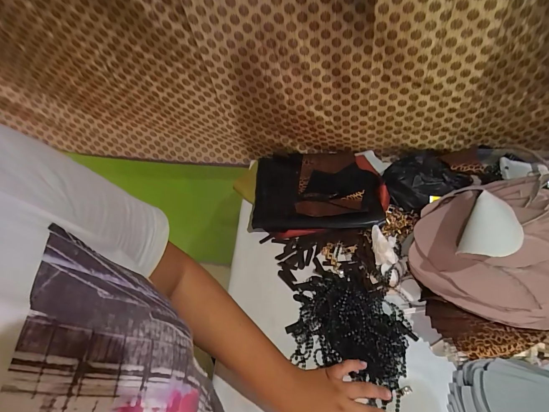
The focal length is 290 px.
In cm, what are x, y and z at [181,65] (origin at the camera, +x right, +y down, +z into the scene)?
(-18.2, -27.4, 56.5)

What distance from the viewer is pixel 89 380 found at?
0.147m

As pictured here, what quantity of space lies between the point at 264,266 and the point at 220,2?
1.460ft

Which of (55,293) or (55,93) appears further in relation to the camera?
(55,93)

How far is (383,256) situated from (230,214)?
2.018ft

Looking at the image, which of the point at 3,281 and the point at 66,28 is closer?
the point at 3,281

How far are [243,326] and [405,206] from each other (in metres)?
0.374

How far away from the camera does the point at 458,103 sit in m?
0.527

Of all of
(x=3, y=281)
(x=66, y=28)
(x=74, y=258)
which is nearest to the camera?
(x=3, y=281)

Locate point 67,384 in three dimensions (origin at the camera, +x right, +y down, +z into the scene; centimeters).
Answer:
(-10.0, 8.6, 14.0)

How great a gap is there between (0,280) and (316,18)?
50.1 centimetres

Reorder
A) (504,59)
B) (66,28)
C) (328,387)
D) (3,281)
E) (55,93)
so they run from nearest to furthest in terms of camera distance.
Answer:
(3,281) → (328,387) → (504,59) → (66,28) → (55,93)

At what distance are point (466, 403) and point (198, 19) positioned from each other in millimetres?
702

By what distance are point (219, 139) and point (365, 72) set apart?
39.0 centimetres

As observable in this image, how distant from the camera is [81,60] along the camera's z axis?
59.0cm

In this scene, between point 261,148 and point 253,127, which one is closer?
point 253,127

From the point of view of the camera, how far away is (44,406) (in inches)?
5.18

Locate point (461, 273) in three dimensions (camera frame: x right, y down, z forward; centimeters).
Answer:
(26.6, 9.5, 41.2)

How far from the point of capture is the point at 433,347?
437 millimetres

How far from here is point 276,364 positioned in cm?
36.4

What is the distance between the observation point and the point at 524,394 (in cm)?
37.5

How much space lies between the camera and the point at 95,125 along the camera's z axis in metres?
0.758

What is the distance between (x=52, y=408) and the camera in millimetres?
134
